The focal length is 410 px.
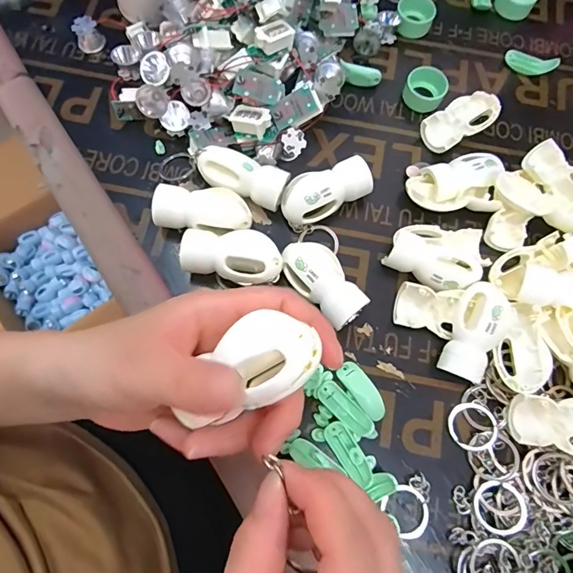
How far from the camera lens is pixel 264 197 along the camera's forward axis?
29.6 centimetres

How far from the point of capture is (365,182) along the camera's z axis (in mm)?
299

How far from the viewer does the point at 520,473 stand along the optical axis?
26.0cm

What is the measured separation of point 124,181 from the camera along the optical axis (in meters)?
0.32

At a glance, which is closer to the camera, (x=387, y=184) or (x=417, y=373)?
(x=417, y=373)

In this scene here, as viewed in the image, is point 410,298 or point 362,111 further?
point 362,111

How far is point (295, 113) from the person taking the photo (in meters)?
0.30

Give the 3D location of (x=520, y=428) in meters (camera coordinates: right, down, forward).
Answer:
(0.145, 0.088, 0.256)

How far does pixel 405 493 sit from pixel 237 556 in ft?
0.48

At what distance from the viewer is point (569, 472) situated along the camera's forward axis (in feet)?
0.86

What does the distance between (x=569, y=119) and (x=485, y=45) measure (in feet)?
0.32

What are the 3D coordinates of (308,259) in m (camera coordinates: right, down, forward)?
(0.015, -0.018, 0.277)

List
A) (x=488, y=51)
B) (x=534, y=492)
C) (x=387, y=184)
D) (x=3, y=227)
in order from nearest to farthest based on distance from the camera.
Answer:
(x=534, y=492) → (x=387, y=184) → (x=488, y=51) → (x=3, y=227)

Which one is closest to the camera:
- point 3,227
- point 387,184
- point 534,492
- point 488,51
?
point 534,492

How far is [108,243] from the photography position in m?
0.29

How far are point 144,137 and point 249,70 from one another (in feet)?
0.32

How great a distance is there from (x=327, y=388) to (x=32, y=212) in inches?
36.19

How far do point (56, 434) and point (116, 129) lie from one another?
251mm

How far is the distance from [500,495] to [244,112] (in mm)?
309

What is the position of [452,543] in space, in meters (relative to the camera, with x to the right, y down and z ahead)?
(0.101, 0.156, 0.252)

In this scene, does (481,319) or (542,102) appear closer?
(481,319)

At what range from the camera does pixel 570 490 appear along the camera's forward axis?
25.6cm

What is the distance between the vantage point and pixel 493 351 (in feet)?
0.90
